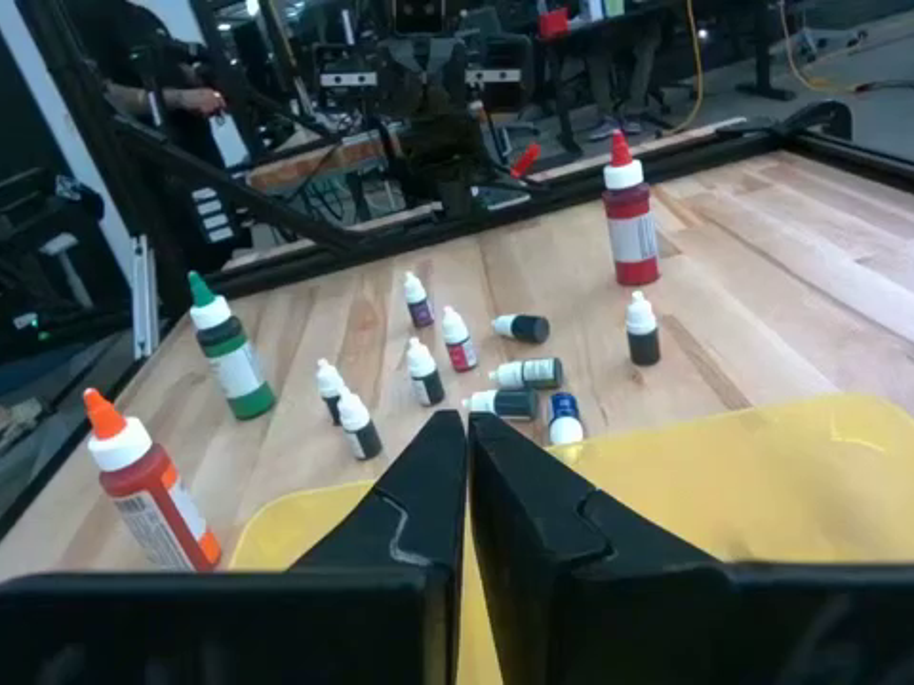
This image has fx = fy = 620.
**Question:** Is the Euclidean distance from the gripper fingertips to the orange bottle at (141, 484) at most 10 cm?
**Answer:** No

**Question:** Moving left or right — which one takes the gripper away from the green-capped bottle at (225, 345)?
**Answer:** Right

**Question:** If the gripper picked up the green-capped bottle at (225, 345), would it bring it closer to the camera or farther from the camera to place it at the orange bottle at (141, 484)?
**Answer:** Closer

